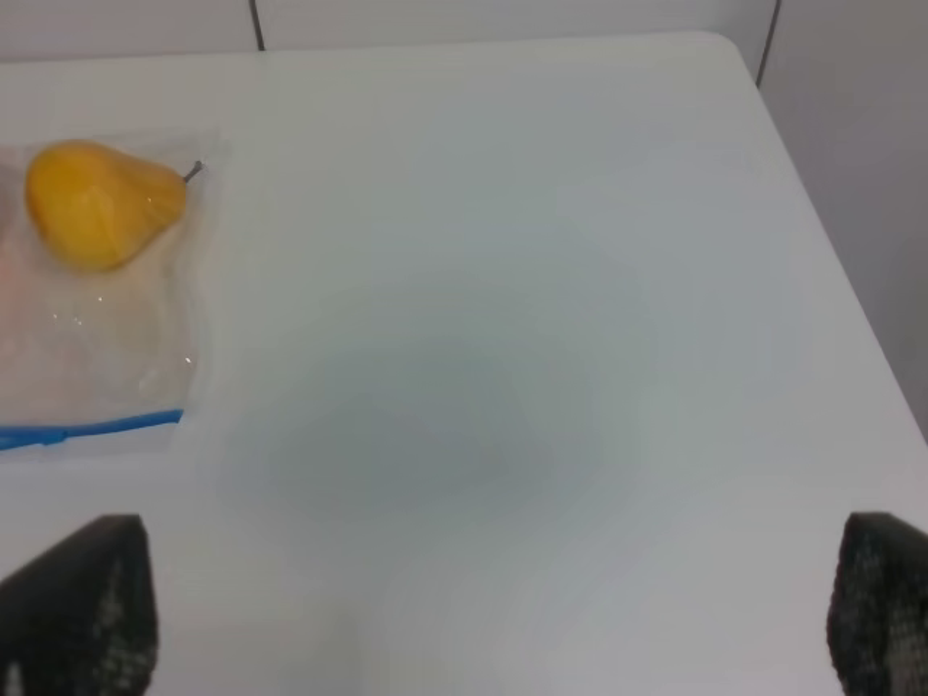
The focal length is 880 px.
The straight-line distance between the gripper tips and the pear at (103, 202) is 40.5 cm.
